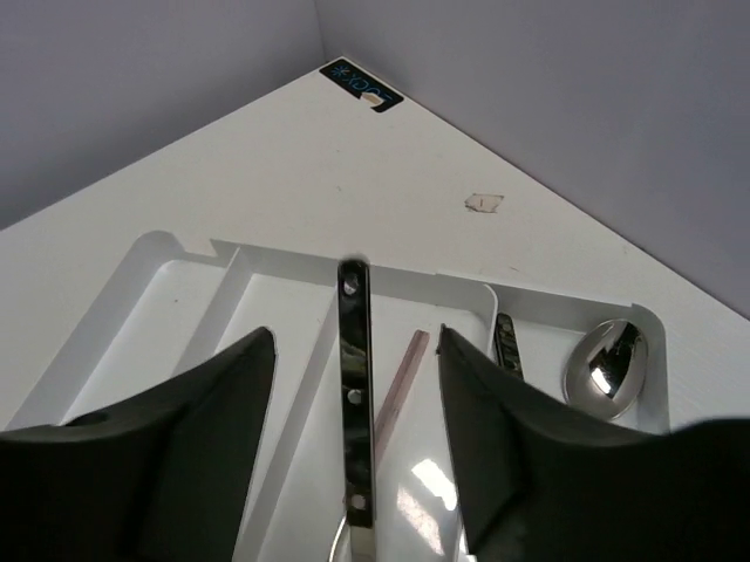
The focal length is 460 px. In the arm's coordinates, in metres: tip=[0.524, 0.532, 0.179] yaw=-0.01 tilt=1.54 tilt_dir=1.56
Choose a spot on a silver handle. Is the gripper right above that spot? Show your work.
Silver handle: pixel (355, 404)
Spot straight below the gripper: (366, 392)
Gap right in the image ≈ -0.006 m
Gap up in the image ≈ -0.001 m
Image right, in the arm's axes = (cos(yaw), sin(yaw)) = (cos(-0.01), sin(-0.01)) = (1.000, -0.010)
Image up, in the arm's axes = (-sin(yaw), cos(yaw)) = (0.010, 1.000)
Move = gap right · image right + gap up · image up = -0.006 · (1.000, -0.010) + (-0.001) · (0.010, 1.000) = (-0.006, -0.001) m
Goal = tip + move = (0.524, 0.532) + (-0.006, -0.001) = (0.518, 0.531) m
Distance to move = √((-0.006)² + (-0.001)²) = 0.006 m
Lined up (within 0.02 m)? 0.006 < 0.02, so yes
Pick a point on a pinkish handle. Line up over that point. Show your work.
Pinkish handle: pixel (396, 386)
Spot straight below the gripper: (366, 392)
Gap right in the image ≈ 0.010 m
Gap up in the image ≈ 0.049 m
Image right, in the arm's axes = (cos(yaw), sin(yaw)) = (cos(-0.01), sin(-0.01)) = (1.000, -0.010)
Image up, in the arm's axes = (-sin(yaw), cos(yaw)) = (0.010, 1.000)
Move = gap right · image right + gap up · image up = 0.010 · (1.000, -0.010) + 0.049 · (0.010, 1.000) = (0.010, 0.049) m
Goal = tip + move = (0.524, 0.532) + (0.010, 0.049) = (0.534, 0.581) m
Distance to move = √(0.010² + 0.049²) = 0.050 m
Lined up to begin with (within 0.02 m)? 0.050 ≥ 0.02, so no
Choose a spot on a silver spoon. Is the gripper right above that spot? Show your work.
Silver spoon: pixel (604, 369)
Spot straight below the gripper: (366, 392)
Gap right in the image ≈ 0.130 m
Gap up in the image ≈ 0.046 m
Image right, in the arm's axes = (cos(yaw), sin(yaw)) = (cos(-0.01), sin(-0.01)) = (1.000, -0.010)
Image up, in the arm's axes = (-sin(yaw), cos(yaw)) = (0.010, 1.000)
Move = gap right · image right + gap up · image up = 0.130 · (1.000, -0.010) + 0.046 · (0.010, 1.000) = (0.130, 0.045) m
Goal = tip + move = (0.524, 0.532) + (0.130, 0.045) = (0.654, 0.577) m
Distance to move = √(0.130² + 0.045²) = 0.138 m
Lined up (within 0.02 m)? 0.138 ≥ 0.02, so no
